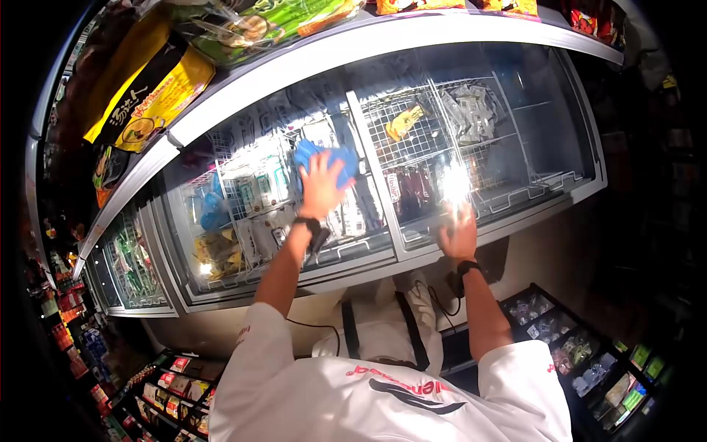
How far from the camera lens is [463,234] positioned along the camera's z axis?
53.2 centimetres

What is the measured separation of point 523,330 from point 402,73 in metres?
1.580

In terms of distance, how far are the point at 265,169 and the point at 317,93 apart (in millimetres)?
351

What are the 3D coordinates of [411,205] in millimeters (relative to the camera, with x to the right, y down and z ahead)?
(180, -41, 818)

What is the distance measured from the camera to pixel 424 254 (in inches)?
22.55

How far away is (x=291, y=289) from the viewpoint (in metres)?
0.390

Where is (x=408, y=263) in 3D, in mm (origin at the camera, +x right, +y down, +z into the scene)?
(121, 123, 583)

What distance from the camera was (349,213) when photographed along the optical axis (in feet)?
2.422

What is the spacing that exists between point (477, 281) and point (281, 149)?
739mm

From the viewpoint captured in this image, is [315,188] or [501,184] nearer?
[315,188]

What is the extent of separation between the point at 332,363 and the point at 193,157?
41.60 inches

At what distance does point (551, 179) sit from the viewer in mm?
622

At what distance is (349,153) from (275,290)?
363 mm

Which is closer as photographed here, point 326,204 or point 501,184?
point 326,204

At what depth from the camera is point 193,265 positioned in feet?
2.425

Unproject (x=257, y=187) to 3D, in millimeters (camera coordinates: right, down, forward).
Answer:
(-431, -121, 855)

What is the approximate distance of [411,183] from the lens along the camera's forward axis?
818 mm

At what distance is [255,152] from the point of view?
2.489ft

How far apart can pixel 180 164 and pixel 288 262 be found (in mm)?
873

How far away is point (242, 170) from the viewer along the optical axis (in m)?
0.752
